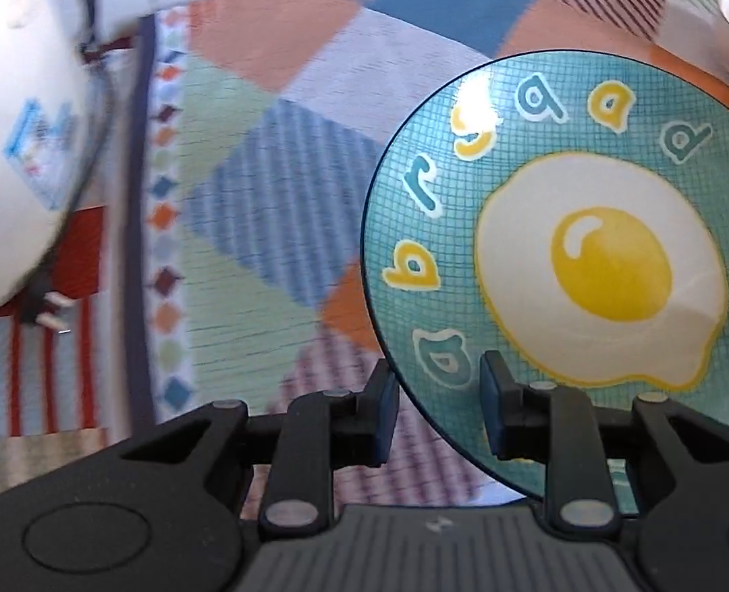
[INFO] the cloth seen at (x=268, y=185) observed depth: 32.9 centimeters
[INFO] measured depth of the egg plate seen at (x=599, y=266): 17.3 centimeters
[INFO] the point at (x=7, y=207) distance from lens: 24.9 centimeters
